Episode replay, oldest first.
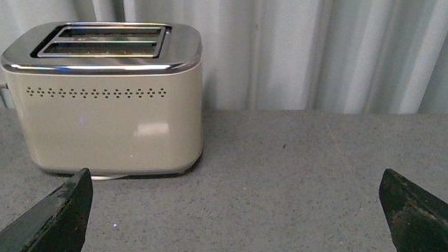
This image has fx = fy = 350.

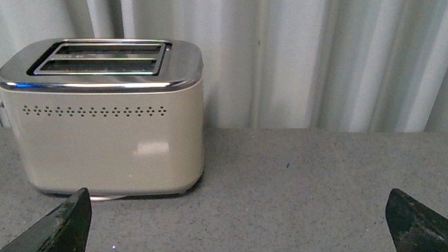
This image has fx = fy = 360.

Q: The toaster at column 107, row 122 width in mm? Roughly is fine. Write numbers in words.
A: Two hundred thirty-four millimetres
